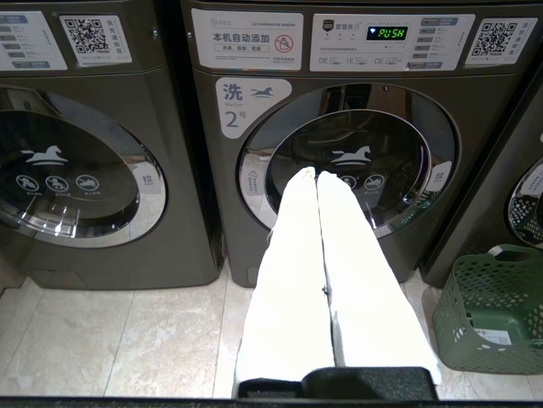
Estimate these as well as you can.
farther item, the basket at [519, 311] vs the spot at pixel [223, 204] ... basket at [519, 311]
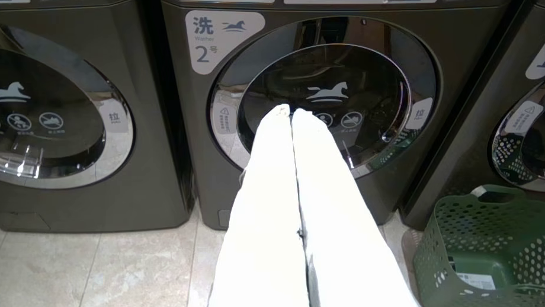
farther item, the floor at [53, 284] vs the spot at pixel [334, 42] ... floor at [53, 284]
